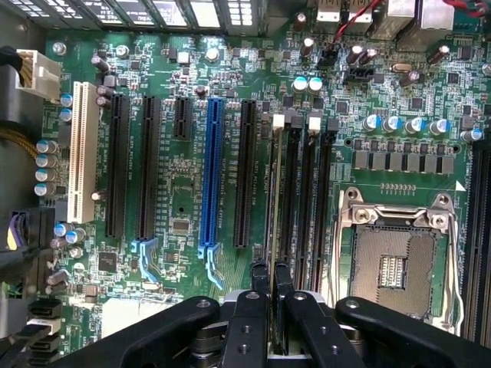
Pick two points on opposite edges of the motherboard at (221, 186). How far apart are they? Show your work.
True span ≈ 26.9 cm
Endpoints: (39, 192), (470, 179)
Apparent span = √((470 - 39)² + (192 - 179)²) = 431 px
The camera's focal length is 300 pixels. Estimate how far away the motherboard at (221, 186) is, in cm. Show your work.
Distance = focal length · true span / apparent span = 300 · 26.9 / 431 = 18.7 cm
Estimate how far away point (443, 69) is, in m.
0.185
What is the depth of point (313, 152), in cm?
18.5
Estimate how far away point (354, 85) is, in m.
0.187
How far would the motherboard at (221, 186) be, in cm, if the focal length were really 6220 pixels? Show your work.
Distance = focal length · true span / apparent span = 6220 · 26.9 / 431 = 388.2 cm
